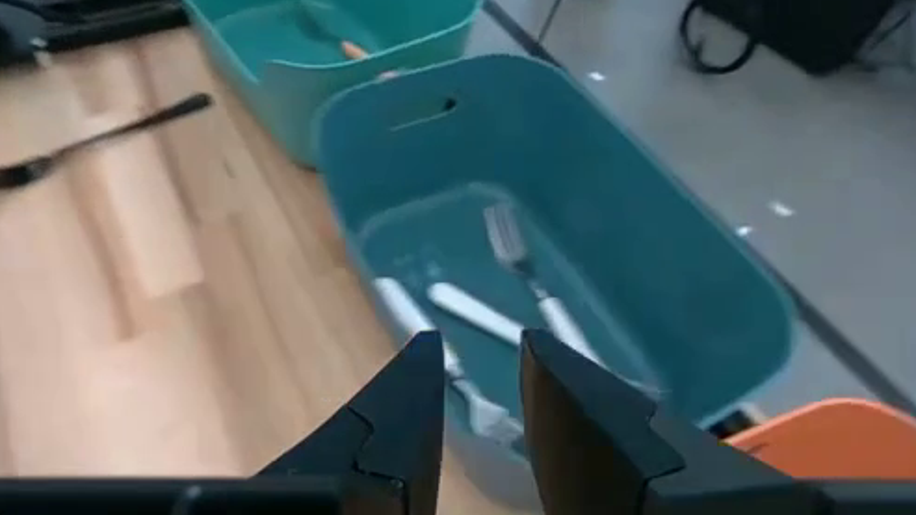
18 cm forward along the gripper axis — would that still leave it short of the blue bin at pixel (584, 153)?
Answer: Yes.
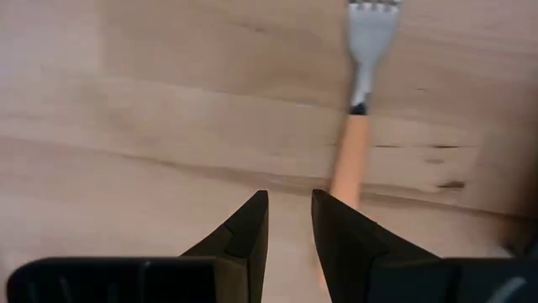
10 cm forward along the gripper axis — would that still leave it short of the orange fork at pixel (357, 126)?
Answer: No.
